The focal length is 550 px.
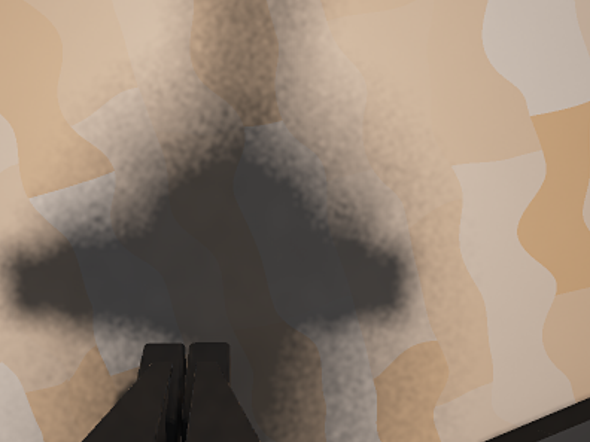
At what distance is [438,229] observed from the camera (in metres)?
0.136

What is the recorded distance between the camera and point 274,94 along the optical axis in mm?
119

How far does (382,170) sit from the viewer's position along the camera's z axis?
0.423 feet

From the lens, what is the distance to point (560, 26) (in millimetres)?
120

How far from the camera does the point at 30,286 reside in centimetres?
13.3

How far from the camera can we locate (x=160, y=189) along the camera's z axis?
12.6 centimetres

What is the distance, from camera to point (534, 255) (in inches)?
5.57

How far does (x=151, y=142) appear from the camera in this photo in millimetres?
121

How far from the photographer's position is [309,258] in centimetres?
13.6
